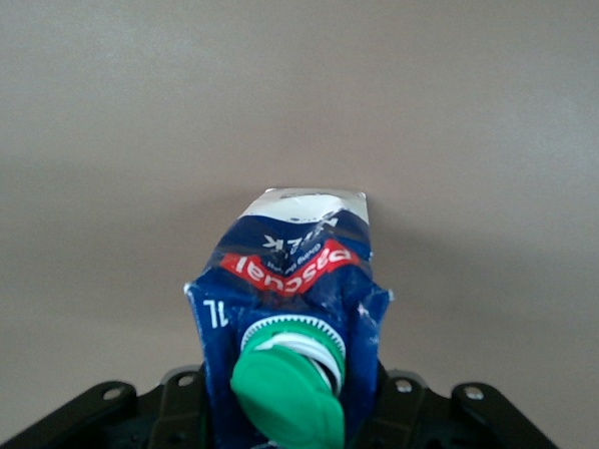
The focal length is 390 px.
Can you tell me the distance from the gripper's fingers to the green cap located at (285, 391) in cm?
Approx. 8 cm
